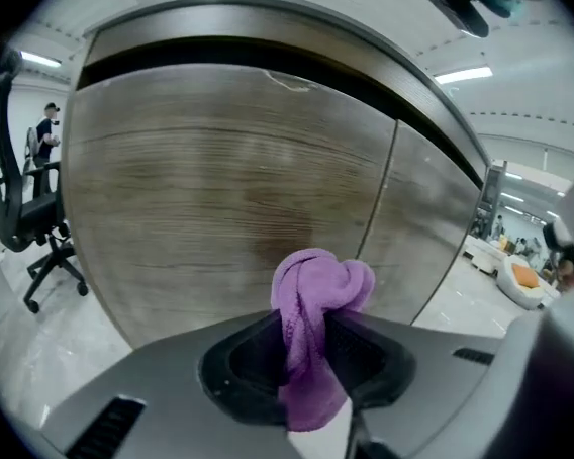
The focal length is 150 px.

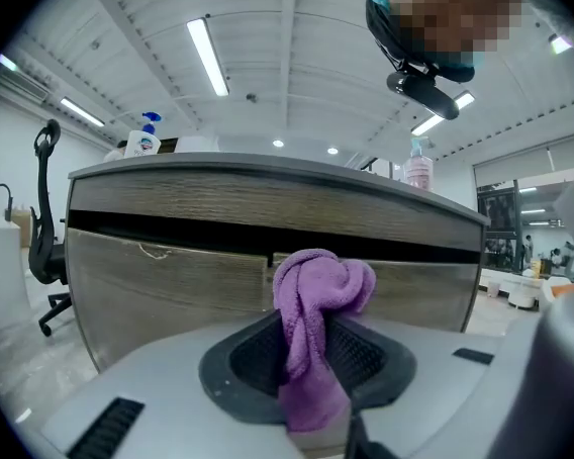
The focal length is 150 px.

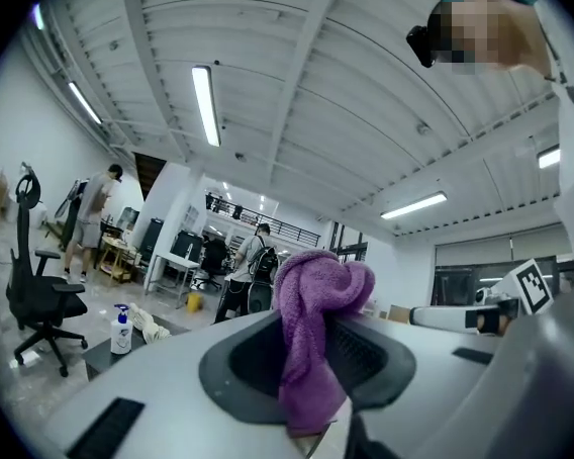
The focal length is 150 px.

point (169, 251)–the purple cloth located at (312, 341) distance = 3.542 m
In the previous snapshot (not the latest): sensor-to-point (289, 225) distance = 0.140 m
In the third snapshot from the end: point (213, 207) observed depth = 0.132 m
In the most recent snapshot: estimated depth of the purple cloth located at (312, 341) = 0.083 m
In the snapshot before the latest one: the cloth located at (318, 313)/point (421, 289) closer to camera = the cloth located at (318, 313)
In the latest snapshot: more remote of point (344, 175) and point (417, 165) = point (344, 175)
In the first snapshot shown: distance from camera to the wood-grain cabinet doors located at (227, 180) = 0.126 m
